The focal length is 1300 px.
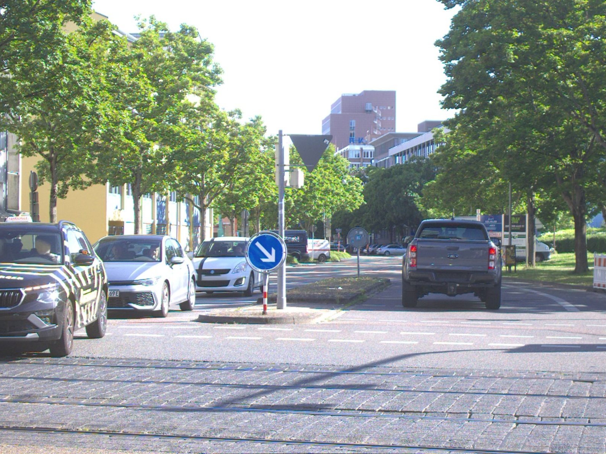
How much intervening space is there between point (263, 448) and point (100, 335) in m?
9.05

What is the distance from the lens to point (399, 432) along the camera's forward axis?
9.11 meters

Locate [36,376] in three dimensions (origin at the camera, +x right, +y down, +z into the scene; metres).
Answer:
(-2.56, 1.43, 12.45)

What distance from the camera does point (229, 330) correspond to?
1907 centimetres

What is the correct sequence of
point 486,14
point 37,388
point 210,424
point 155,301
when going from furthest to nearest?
1. point 486,14
2. point 155,301
3. point 37,388
4. point 210,424

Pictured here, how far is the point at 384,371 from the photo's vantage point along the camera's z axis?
13.3 metres

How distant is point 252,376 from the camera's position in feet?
40.7

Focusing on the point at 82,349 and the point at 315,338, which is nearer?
the point at 82,349

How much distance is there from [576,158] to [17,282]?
127 feet

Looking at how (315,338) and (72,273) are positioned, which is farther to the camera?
(315,338)

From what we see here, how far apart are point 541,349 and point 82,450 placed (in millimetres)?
9433

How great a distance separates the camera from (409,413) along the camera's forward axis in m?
10.1

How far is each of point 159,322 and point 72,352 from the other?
6348 millimetres

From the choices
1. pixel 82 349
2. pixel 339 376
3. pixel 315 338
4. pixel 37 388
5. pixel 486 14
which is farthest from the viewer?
pixel 486 14

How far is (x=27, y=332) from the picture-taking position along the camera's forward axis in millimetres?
13880

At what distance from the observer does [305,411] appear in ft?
32.9

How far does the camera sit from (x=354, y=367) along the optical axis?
541 inches

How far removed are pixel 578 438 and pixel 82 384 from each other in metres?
4.93

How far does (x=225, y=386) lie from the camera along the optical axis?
11.8m

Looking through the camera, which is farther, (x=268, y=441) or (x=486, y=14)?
(x=486, y=14)

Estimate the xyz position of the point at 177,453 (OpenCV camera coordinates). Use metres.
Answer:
(-0.78, 1.40, 8.06)

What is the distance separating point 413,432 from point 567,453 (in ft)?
4.14

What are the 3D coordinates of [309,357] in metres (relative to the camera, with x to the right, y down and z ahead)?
(0.07, 1.49, 14.91)
